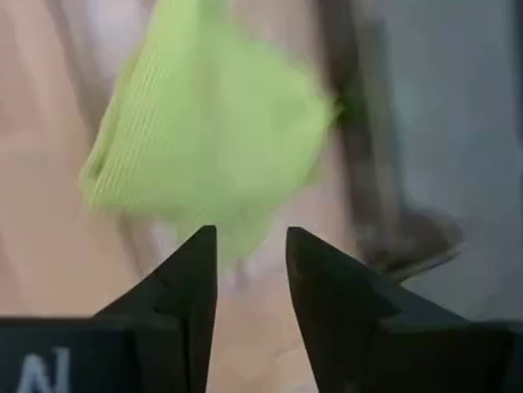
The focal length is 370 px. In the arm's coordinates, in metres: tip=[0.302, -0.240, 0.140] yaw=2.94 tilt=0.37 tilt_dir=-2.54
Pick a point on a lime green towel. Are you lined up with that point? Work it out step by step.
Lime green towel: pixel (259, 127)
Where the gripper would land: (169, 197)
Error right in the picture ≈ 0.044 m
Error up in the picture ≈ 0.045 m
Picture right, in the arm's axes = (cos(yaw), sin(yaw)) = (cos(2.94), sin(2.94)) = (-0.980, 0.200)
Picture up, in the arm's axes = (-sin(yaw), cos(yaw)) = (-0.200, -0.980)
Move = error right × picture right + error up × picture up = 0.044 × (-0.980, 0.200) + 0.045 × (-0.200, -0.980) = (-0.052, -0.035) m
New position = tip + move = (0.302, -0.240) + (-0.052, -0.035) = (0.250, -0.275) m
Length of the move = √((-0.052)² + (-0.035)²) = 0.063 m
Lined up (within 0.02 m)? 0.063 ≥ 0.02, so no
